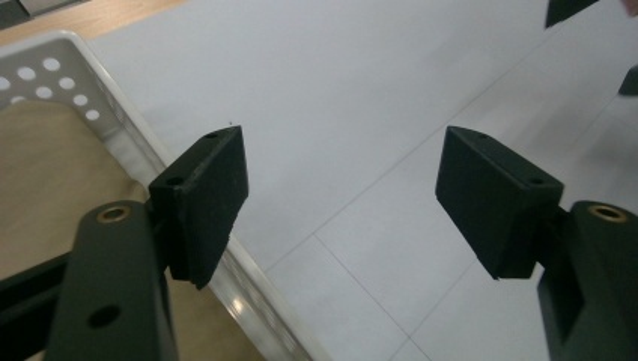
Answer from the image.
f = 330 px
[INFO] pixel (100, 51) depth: 31.6 centimeters
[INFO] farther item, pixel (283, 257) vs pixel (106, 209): pixel (283, 257)
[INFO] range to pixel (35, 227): 19.5 centimeters
